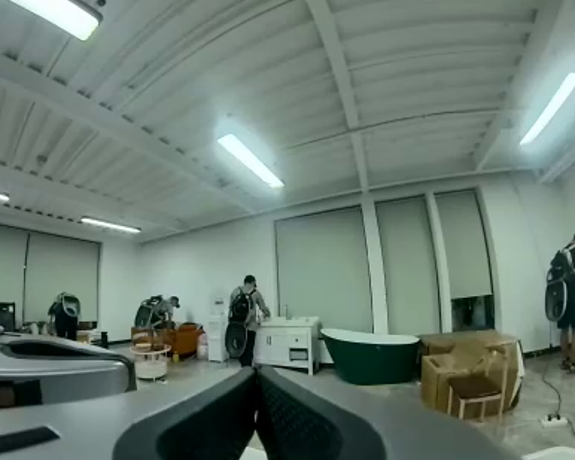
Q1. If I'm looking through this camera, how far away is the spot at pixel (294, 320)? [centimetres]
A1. I'd say 328 cm.

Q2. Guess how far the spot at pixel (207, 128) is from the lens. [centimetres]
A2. Somewhere near 219 cm.

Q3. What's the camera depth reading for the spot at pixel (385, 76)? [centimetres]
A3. Around 173 cm.

